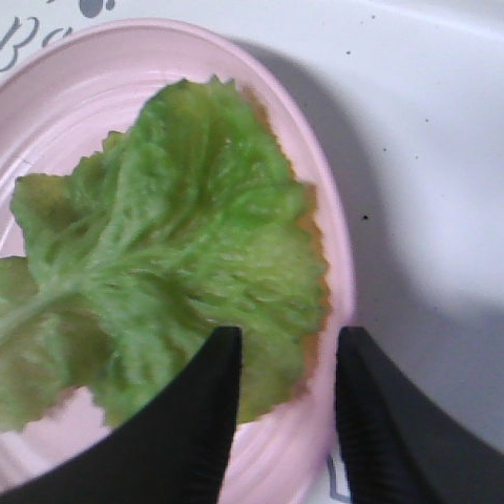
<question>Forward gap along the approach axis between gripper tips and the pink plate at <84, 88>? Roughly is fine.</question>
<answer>I'd say 13 cm.</answer>
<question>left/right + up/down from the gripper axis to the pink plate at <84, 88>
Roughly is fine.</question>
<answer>You'd move 9 cm to the left and 5 cm up.</answer>
